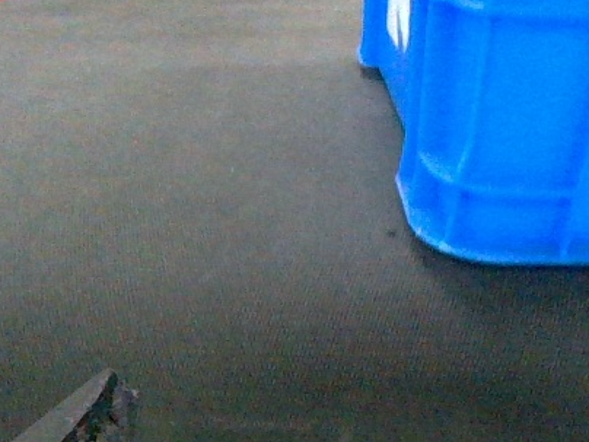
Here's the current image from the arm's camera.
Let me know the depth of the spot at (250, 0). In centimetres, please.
81.3 cm
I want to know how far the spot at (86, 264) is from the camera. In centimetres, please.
23.4 cm
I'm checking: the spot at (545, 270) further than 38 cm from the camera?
no
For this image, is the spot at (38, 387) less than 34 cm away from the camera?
yes
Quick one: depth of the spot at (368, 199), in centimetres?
26.9 cm
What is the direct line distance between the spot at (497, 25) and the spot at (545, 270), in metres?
0.095 m
